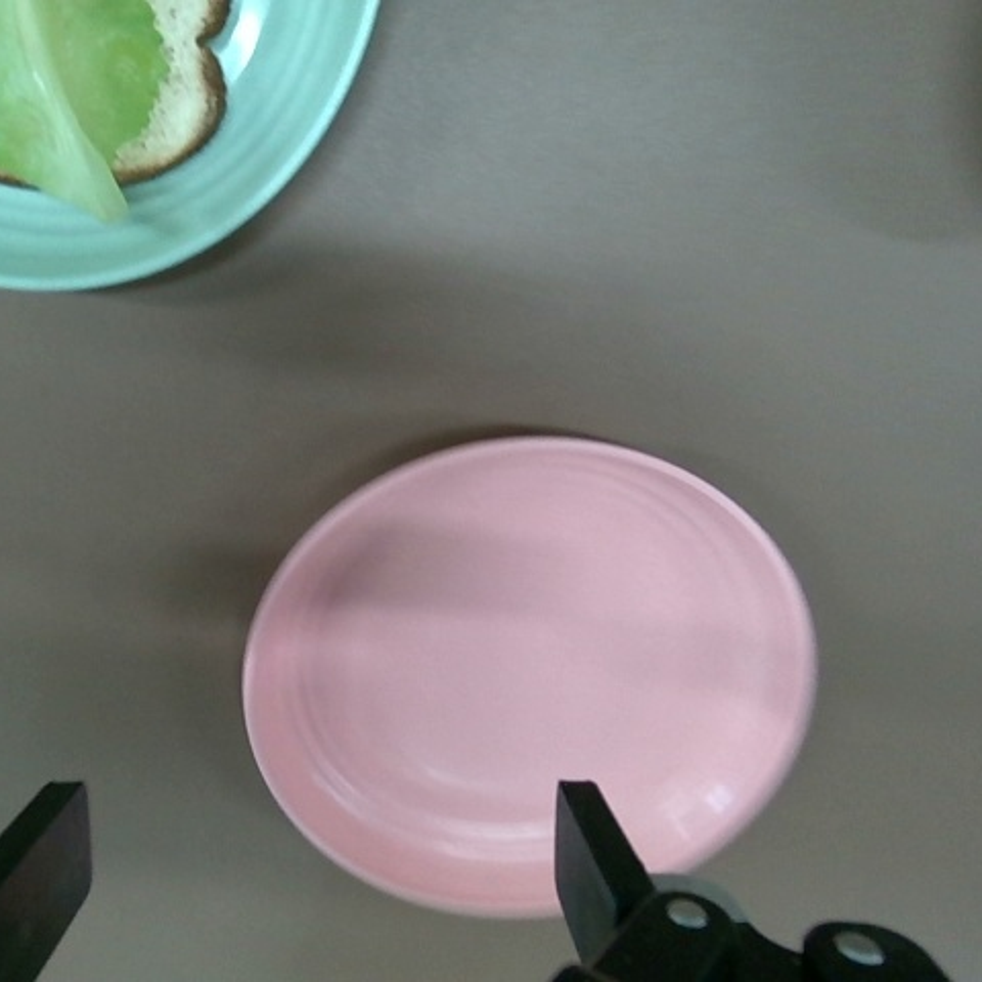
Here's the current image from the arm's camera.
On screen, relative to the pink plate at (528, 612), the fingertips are lower.
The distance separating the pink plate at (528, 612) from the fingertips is 5.8 in.
